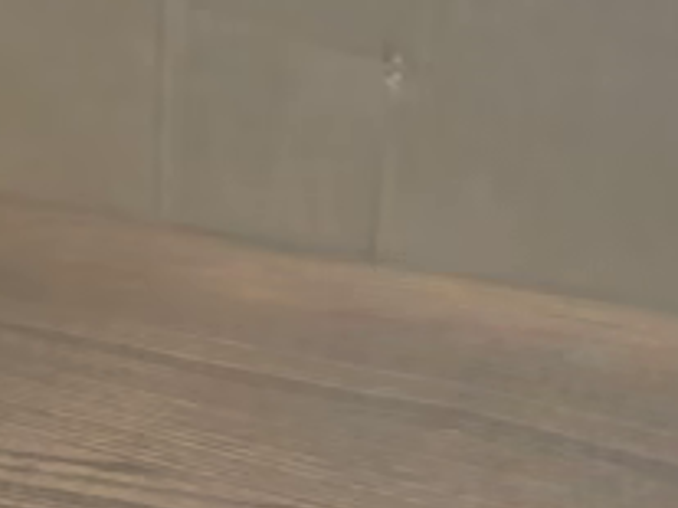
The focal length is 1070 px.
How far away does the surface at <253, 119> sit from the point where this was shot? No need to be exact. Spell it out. Six hundred fifty millimetres.
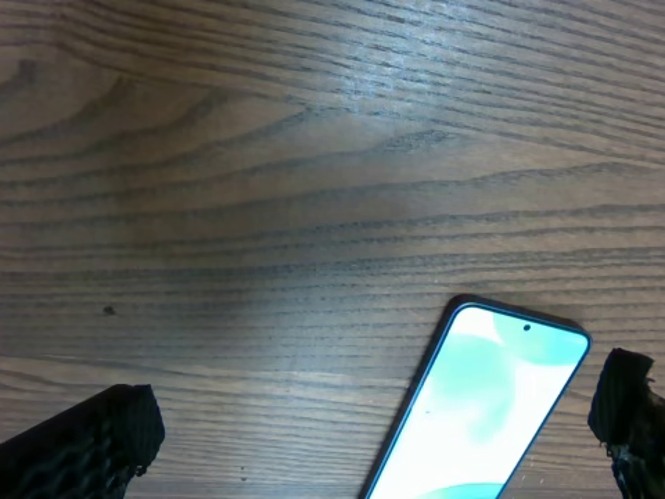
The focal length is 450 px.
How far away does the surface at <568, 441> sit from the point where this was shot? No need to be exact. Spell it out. Two hundred forty-six millimetres.
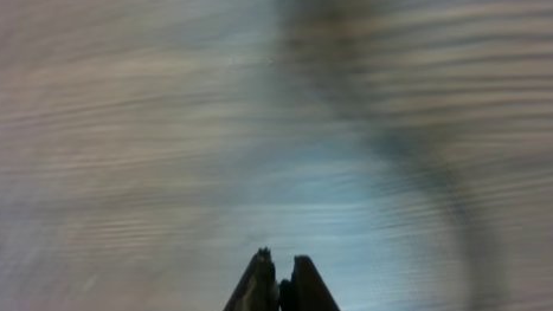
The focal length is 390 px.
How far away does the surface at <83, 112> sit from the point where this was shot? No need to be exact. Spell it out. One hundred ninety-three millimetres.
